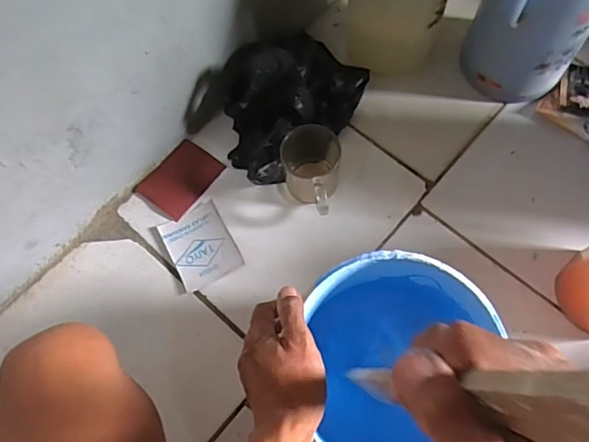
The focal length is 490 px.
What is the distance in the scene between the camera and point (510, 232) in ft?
1.981

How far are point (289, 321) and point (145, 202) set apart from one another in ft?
1.101

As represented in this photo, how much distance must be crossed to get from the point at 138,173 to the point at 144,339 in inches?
8.56

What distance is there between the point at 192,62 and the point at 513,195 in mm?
433

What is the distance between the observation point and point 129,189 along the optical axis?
2.137ft

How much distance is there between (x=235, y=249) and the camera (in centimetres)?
61.4

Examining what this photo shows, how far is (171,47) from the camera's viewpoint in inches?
22.01

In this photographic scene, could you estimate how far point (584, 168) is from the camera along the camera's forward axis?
1.999 feet

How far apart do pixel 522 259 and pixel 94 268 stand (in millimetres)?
528

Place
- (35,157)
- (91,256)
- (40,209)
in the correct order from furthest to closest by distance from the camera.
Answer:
(91,256) > (40,209) > (35,157)

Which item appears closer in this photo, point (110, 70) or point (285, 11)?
point (110, 70)

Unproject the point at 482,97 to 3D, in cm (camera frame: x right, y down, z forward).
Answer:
(26.0, -17.1, 67.7)

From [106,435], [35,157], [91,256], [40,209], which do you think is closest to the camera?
[106,435]

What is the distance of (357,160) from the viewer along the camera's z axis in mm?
649

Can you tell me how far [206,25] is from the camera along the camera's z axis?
57.7cm

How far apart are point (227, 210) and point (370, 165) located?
19.6 cm

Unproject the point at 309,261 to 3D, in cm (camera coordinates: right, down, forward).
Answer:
(1.8, 5.1, 61.0)

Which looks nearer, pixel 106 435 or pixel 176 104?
pixel 106 435

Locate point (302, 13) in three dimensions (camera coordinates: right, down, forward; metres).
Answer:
(0.011, -0.292, 0.691)

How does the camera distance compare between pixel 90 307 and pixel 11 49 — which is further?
pixel 90 307

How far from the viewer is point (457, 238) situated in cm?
60.4

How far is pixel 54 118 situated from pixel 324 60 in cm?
33.6

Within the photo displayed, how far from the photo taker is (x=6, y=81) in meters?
0.436
